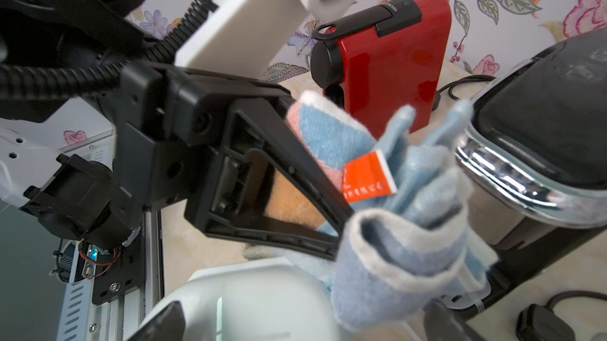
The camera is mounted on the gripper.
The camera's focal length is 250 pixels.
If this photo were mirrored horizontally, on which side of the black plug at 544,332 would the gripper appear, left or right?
right
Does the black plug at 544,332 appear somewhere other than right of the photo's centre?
no
